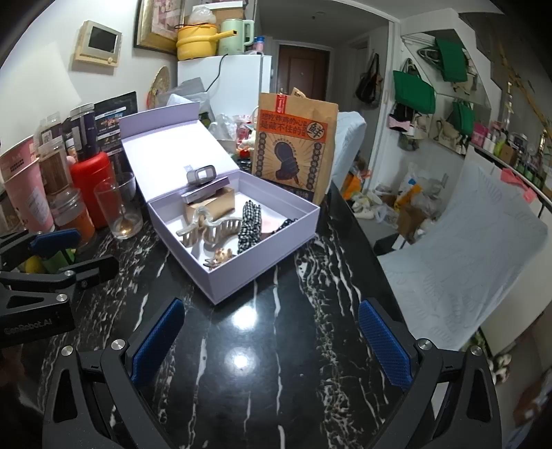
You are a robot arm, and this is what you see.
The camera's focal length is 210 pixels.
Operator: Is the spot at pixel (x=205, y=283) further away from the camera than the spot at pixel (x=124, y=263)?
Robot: No.
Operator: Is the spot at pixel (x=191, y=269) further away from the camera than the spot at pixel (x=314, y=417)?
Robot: Yes.
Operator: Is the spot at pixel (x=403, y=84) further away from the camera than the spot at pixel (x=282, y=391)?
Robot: Yes.
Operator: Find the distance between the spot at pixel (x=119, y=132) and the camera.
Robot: Approximately 14.6 inches.
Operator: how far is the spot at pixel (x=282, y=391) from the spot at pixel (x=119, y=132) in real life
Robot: Approximately 23.3 inches.
